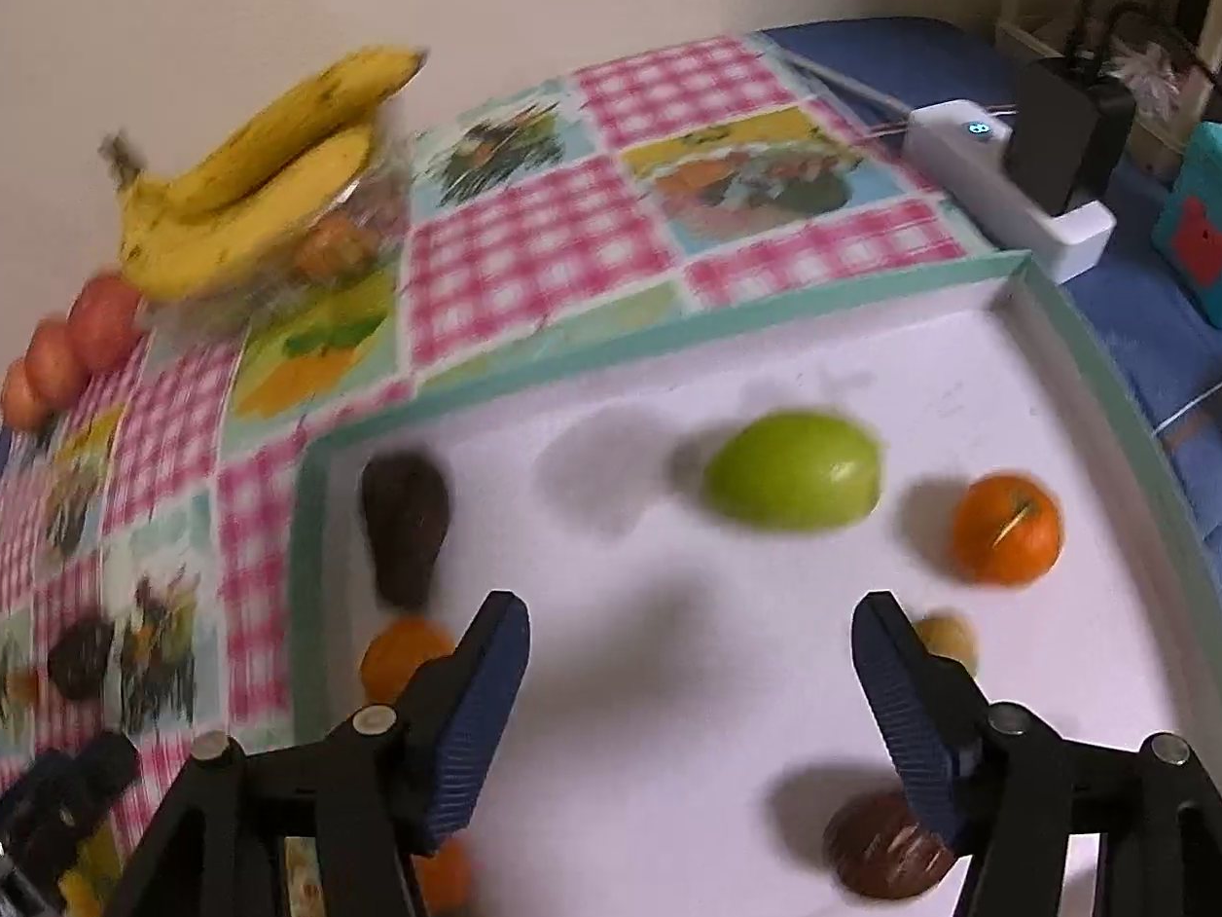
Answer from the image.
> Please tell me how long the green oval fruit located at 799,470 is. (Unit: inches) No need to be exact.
about 2 inches
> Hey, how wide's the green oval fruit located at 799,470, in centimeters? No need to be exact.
about 3 centimeters
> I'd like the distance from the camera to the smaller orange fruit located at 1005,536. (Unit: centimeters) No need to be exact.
about 15 centimeters
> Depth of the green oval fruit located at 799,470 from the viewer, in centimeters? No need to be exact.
about 16 centimeters
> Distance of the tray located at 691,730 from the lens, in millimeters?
about 162 millimeters
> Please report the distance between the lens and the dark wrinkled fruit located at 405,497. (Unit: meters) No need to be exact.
about 0.18 meters
